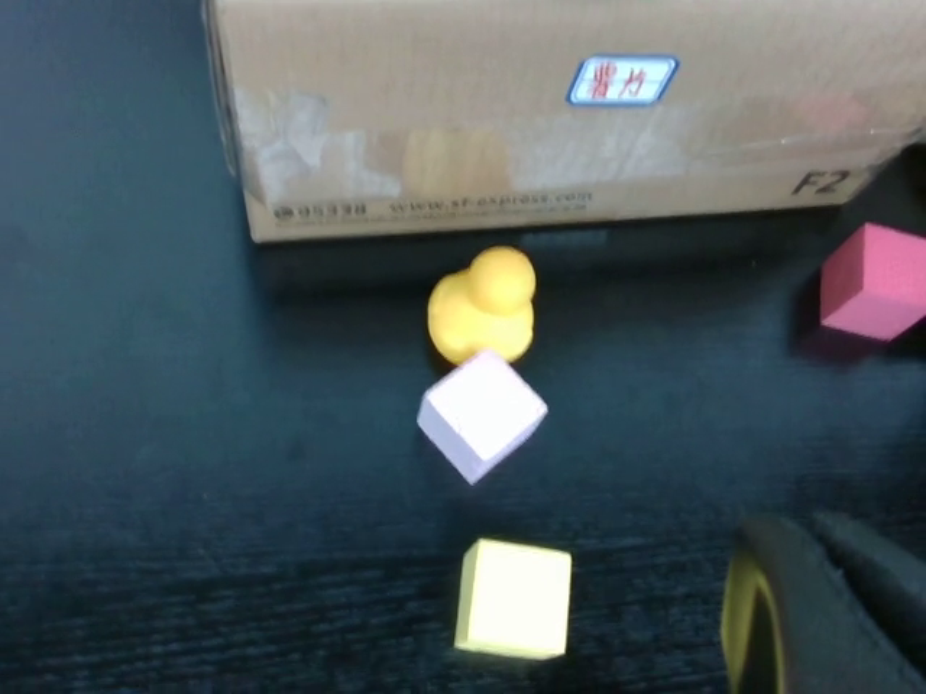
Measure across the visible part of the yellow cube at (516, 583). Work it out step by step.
Real size ≈ 4.1 cm
Opposite edges: (509, 657), (520, 543)
Apparent size = √((520 − 509)² + (657 − 543)²) = 115 px
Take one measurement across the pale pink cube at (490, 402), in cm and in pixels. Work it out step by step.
Real size ≈ 4.7 cm
Opposite edges: (439, 448), (520, 376)
Apparent size = √((520 − 439)² + (448 − 376)²) = 108 px
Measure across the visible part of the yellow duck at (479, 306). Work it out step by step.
Real size ≈ 4.6 cm
Opposite edges: (428, 306), (531, 306)
Apparent size = 531 − 428 = 103 px
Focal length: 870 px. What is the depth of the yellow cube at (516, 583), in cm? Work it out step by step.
Depth = focal length × real size ÷ apparent size = 870 × 4.1 ÷ 115 = 31.0 cm
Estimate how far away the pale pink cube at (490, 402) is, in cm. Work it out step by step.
Depth = focal length × real size ÷ apparent size = 870 × 4.7 ÷ 108 = 37.9 cm
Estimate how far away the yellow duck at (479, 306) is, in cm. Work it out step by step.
Depth = focal length × real size ÷ apparent size = 870 × 4.6 ÷ 103 = 38.9 cm
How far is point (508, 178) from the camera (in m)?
0.38
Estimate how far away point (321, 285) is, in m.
0.41
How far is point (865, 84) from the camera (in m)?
0.36
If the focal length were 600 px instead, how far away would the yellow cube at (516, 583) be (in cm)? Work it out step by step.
Depth = focal length × real size ÷ apparent size = 600 × 4.1 ÷ 115 = 21.4 cm
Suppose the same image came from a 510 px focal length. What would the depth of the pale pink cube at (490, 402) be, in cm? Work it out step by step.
Depth = focal length × real size ÷ apparent size = 510 × 4.7 ÷ 108 = 22.2 cm
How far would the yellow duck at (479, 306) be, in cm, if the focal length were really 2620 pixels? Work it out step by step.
Depth = focal length × real size ÷ apparent size = 2620 × 4.6 ÷ 103 = 117.0 cm
